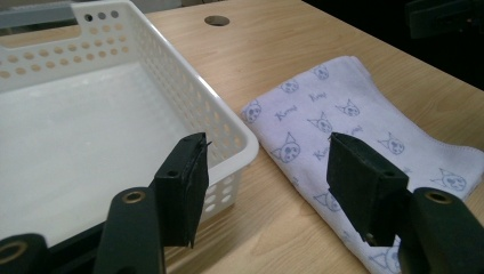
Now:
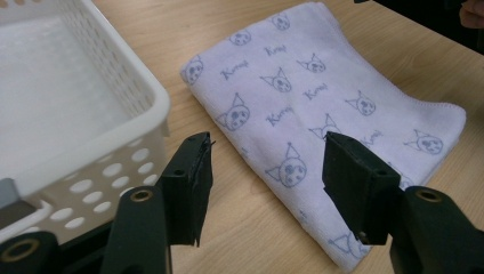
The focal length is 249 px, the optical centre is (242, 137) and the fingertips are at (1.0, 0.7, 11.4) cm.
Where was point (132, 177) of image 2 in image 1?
[217, 205]
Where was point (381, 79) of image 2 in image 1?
[408, 122]
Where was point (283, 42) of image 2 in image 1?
[324, 90]
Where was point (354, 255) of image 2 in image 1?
[391, 270]
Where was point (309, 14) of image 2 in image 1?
[345, 66]
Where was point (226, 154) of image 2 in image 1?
[278, 182]
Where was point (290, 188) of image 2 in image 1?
[335, 212]
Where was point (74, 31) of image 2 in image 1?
[152, 74]
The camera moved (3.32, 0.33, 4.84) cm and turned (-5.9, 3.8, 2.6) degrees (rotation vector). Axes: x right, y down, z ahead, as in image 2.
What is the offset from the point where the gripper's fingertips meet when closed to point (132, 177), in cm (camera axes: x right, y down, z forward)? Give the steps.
In image 1: (217, 205)
Lens distortion: small
Corrected for the turn = (217, 205) rotated by (5.9, -3.8, -2.6) degrees = (203, 180)
Parallax in x = 203 − 132 = 71 px
Pixels from centre = 203 − 242 = -39 px
Depth = (focal length × move right − pixels from centre × move ahead) ÷ parallax = (249 × 3.32 − (-39) × 4.84) ÷ 71 = (826.68 − (-188.76)) ÷ 71 = 1015.44 ÷ 71 = 14.3 cm
Right of the camera = (x − centre x) × depth ÷ focal length = (132 − 242) × 14.3 ÷ 249 = -6.3 cm
Down from the camera = (y − centre y) × depth ÷ focal length = (177 − 137) × 14.3 ÷ 249 = 2.3 cm
From the fingertips = (right, down, depth) − fingertips = (-6.3, 2.3, 14.3) − (1.0, 0.7, 11.4) = (-7.3, 1.6, 2.9) cm
Between the fingers? no
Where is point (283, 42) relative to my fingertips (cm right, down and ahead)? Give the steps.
In image 1: (324, 90)
Lens distortion: small
Corrected for the turn = (324, 90) rotated by (5.9, -3.8, -2.6) degrees = (305, 61)
Parallax in x = 305 − 283 = 22 px
Pixels from centre = 305 − 242 = 63 px
Depth = (focal length × move right − pixels from centre × move ahead) ÷ parallax = (249 × 3.32 − 63 × 4.84) ÷ 22 = (826.68 − 304.92) ÷ 22 = 521.76 ÷ 22 = 23.7 cm
Right of the camera = (x − centre x) × depth ÷ focal length = (283 − 242) × 23.7 ÷ 249 = 3.9 cm
Down from the camera = (y − centre y) × depth ÷ focal length = (42 − 137) × 23.7 ÷ 249 = -9.0 cm
From the fingertips = (right, down, depth) − fingertips = (3.9, -9.0, 23.7) − (1.0, 0.7, 11.4) = (2.9, -9.7, 12.3) cm
Between the fingers? no
